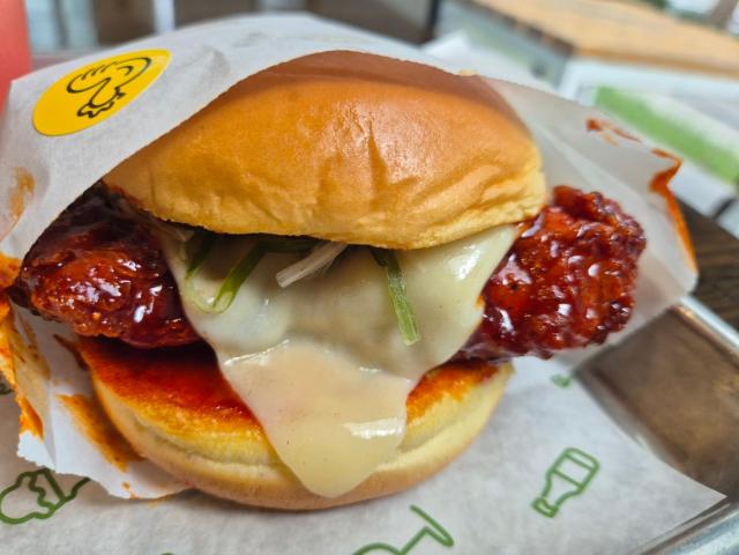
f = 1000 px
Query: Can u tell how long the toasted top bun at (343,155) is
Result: 9.8 cm
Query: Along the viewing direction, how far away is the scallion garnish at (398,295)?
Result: 23.5 cm
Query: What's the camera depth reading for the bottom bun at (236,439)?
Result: 23.3 cm
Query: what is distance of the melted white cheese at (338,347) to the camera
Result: 24.2 cm
